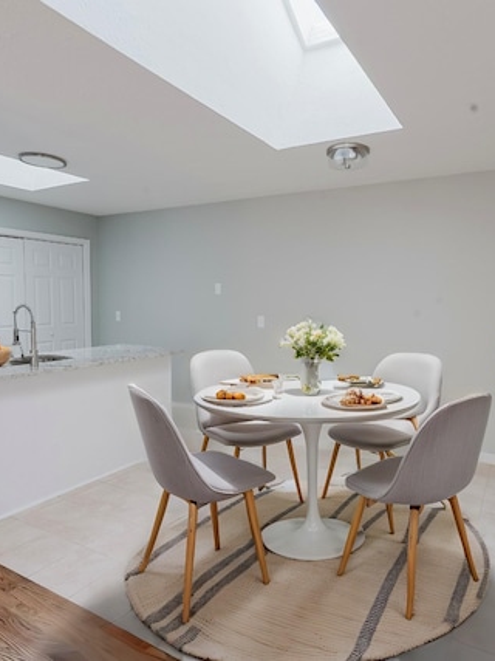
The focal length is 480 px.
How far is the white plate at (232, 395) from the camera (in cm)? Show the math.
Opposite edges: (197, 394), (267, 398)
Real size ≈ 32.3 cm
Size in the image = √((267 - 197)² + (398 - 394)²) = 70 px
Distance from the camera = focal length · real size / size in the image = 480 · 32.3 / 70 = 221.5 cm
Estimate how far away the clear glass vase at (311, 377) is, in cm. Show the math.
Opposite edges: (311, 358), (311, 395)
Real size ≈ 18.6 cm
Size in the image = 395 - 358 = 37 px
Distance from the camera = focal length · real size / size in the image = 480 · 18.6 / 37 = 241.3 cm
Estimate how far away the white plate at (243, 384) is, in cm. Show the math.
Opposite edges: (218, 383), (274, 384)
Real size ≈ 30.3 cm
Size in the image = √((274 - 218)² + (384 - 383)²) = 56 px
Distance from the camera = focal length · real size / size in the image = 480 · 30.3 / 56 = 259.7 cm
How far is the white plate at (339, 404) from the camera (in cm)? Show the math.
Opposite edges: (322, 400), (387, 406)
Real size ≈ 28.6 cm
Size in the image = √((387 - 322)² + (406 - 400)²) = 65 px
Distance from the camera = focal length · real size / size in the image = 480 · 28.6 / 65 = 211.2 cm
